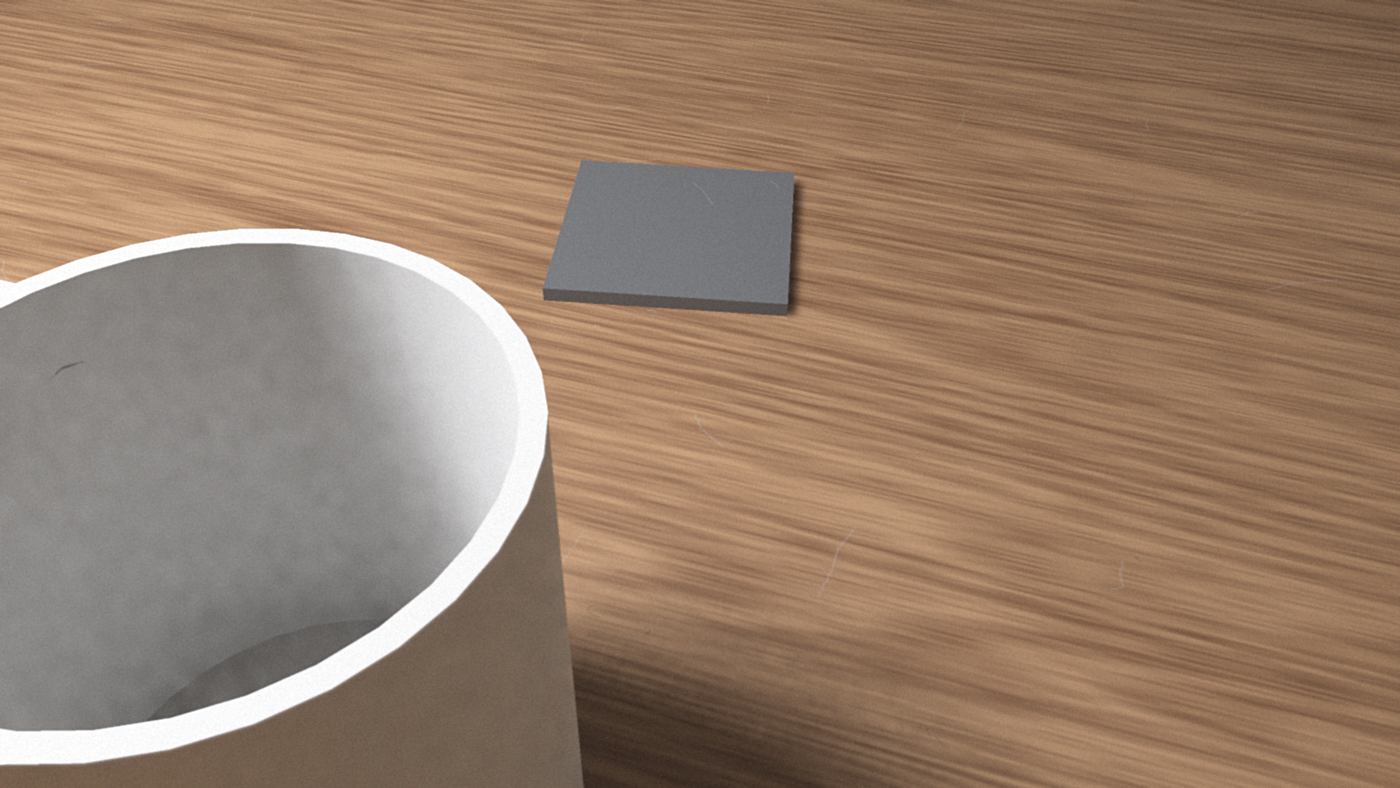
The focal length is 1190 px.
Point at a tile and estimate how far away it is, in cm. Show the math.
Position in the image: (675, 239)
Opposite edges: (560, 230), (790, 244)
Apparent span = √((790 − 560)² + (244 − 230)²) = 230 px
Physical span ≈ 5.7 cm
Depth = focal length × physical span / apparent span = 1190 × 5.7 / 230 = 29.5 cm
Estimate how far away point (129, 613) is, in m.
0.181
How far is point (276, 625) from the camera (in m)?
0.204
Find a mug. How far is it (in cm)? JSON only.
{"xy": [276, 525], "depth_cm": 18.9}
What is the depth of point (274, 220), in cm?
30.6
